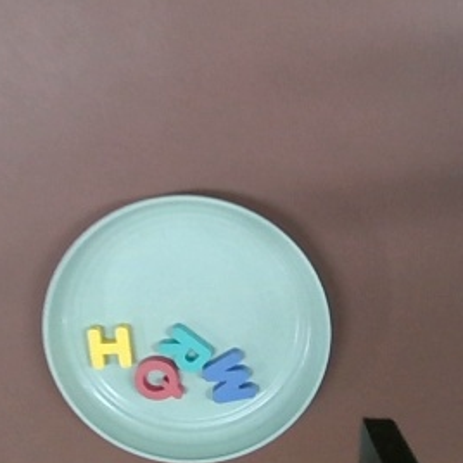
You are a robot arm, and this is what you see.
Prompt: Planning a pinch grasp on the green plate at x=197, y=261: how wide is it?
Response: 19.8 centimeters

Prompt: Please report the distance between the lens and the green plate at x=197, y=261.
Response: 47.7 centimeters

